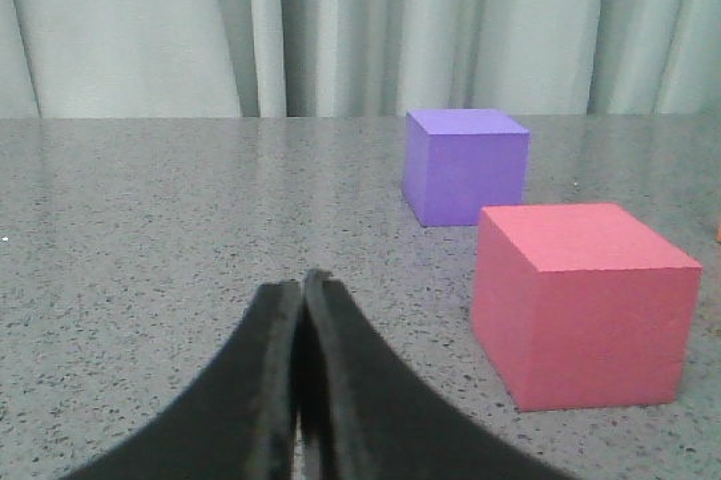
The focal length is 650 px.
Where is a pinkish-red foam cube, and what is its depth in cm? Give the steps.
Pixel: (585, 298)
Edges: (472, 309), (694, 303)
Span in the image = sqrt((694 - 472)**2 + (309 - 303)**2) = 222 px
True span ~ 8.5 cm
Depth = focal length * true span / span in the image = 650 * 8.5 / 222 = 24.9 cm
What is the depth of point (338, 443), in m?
0.071
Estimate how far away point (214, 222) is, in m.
0.409
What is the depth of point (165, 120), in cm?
64.2
